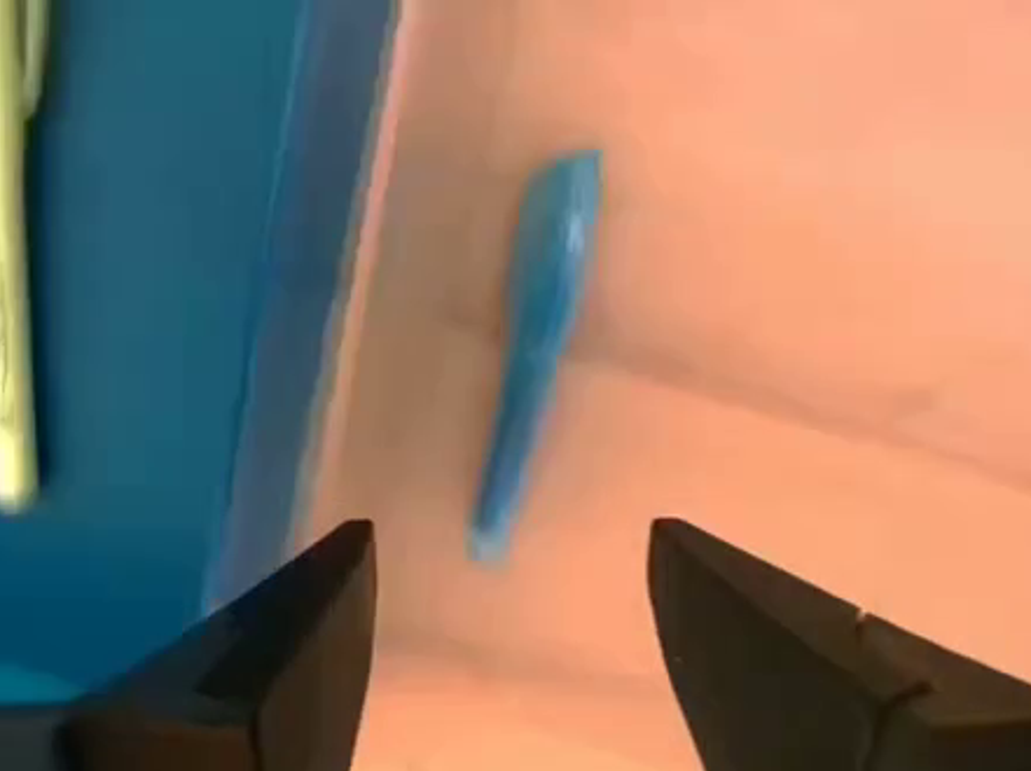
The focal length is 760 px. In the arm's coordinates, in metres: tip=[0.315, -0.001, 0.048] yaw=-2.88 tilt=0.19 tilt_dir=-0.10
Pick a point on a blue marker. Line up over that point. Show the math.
Blue marker: pixel (527, 351)
Going straight down, the gripper lands at: (547, 439)
Offset right in the image ≈ -0.005 m
Offset up in the image ≈ 0.020 m
Image right, in the arm's axes = (cos(yaw), sin(yaw)) = (cos(-2.88), sin(-2.88)) = (-0.966, -0.259)
Image up, in the arm's axes = (-sin(yaw), cos(yaw)) = (0.259, -0.966)
Move = offset right · image right + offset up · image up = -0.005 · (-0.966, -0.259) + 0.020 · (0.259, -0.966) = (0.010, -0.018) m
Target = tip + move = (0.315, -0.001) + (0.010, -0.018) = (0.325, -0.019) m
Distance to move = √(0.010² + (-0.018)²) = 0.021 m
Lined up before the move (within 0.02 m)? 0.021 ≥ 0.02, so no
